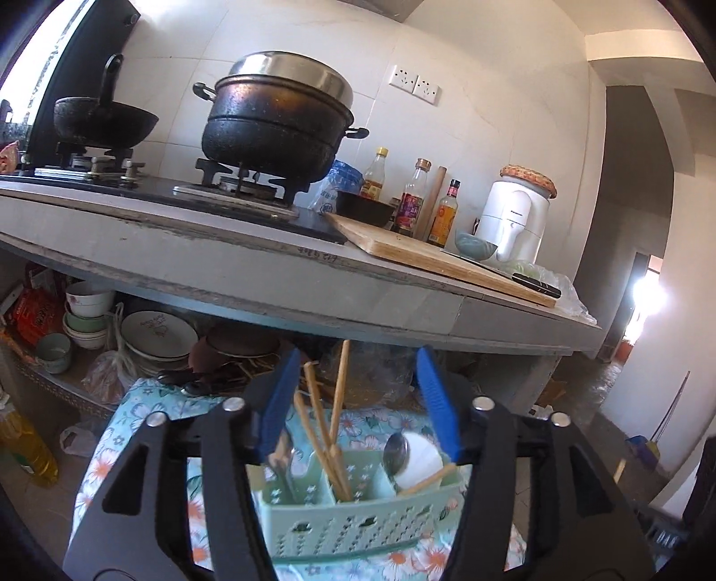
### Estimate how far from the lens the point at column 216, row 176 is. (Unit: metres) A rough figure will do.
Roughly 0.46m

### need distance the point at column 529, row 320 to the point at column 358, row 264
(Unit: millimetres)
Roughly 315mm

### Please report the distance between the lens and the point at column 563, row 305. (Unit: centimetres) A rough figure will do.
Roughly 52cm

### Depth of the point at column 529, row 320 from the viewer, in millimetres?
Roughly 392mm

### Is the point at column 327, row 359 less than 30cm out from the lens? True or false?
False

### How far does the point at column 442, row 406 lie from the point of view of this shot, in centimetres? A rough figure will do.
Roughly 8cm

